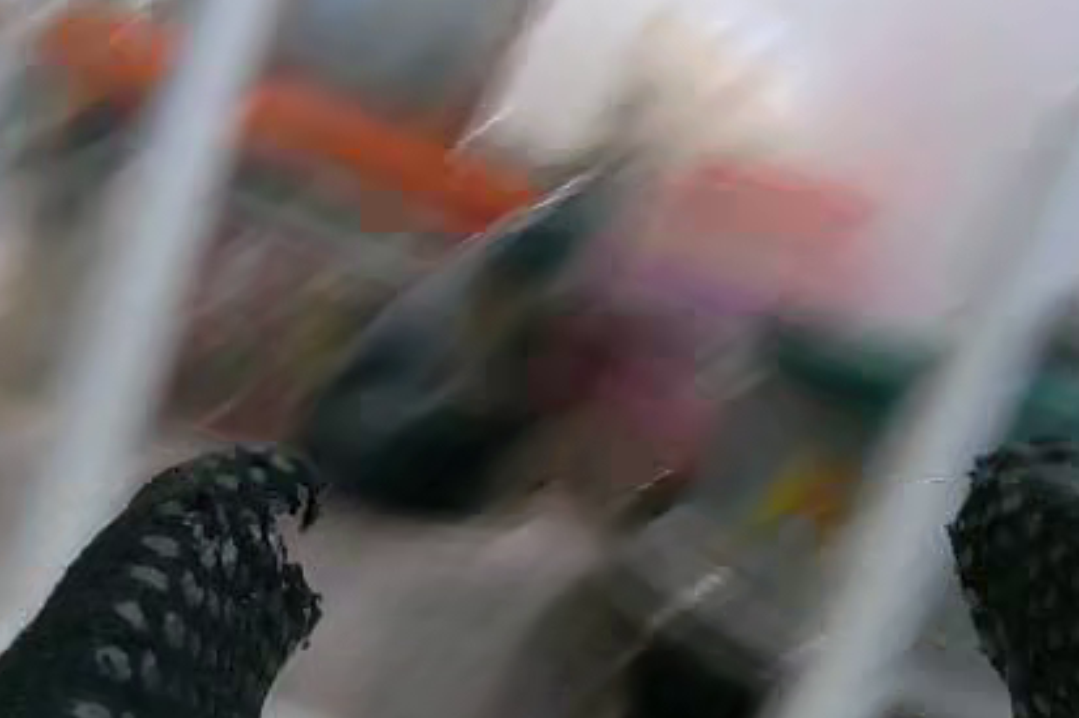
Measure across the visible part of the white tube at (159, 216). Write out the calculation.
Physical size ≈ 3.7 cm
Endpoints: (112, 202), (206, 231)
Size in pixels = √((206 - 112)² + (231 - 202)²) = 98 px
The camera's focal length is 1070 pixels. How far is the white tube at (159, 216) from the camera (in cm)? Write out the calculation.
Distance = focal length × physical size / size in pixels = 1070 × 3.7 / 98 = 40.4 cm
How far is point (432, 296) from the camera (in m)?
0.83
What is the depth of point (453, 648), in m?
0.91
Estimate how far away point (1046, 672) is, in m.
0.09
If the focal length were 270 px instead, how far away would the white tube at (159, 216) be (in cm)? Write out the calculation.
Distance = focal length × physical size / size in pixels = 270 × 3.7 / 98 = 10.2 cm
